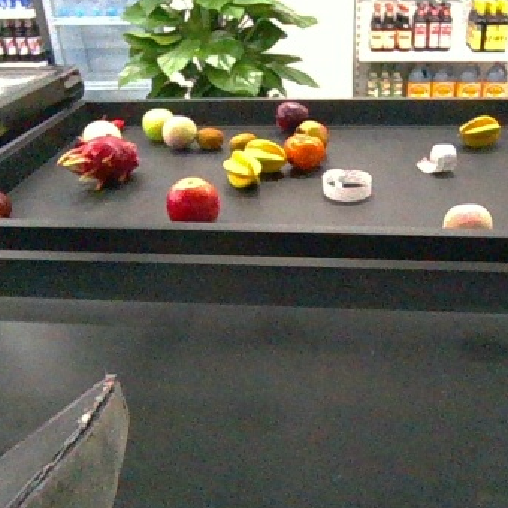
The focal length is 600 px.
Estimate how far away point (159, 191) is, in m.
1.193
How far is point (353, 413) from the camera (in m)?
0.679
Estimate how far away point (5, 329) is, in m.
0.821
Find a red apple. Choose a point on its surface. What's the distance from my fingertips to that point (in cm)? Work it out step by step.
Where the fingertips would meet: pixel (354, 390), depth ≈ 10.0 cm
Red apple: pixel (193, 200), depth ≈ 103.4 cm
Ahead = object depth − fingertip depth = 103.4 − 10.0 = 93.4 cm
Right of the fingertips ≈ -20.7 cm
Down from the fingertips ≈ -11.9 cm
Total distance = √(ahead² + right² + down²) = √(93.4² + (-20.7)² + (-11.9)²) = 96.4 cm
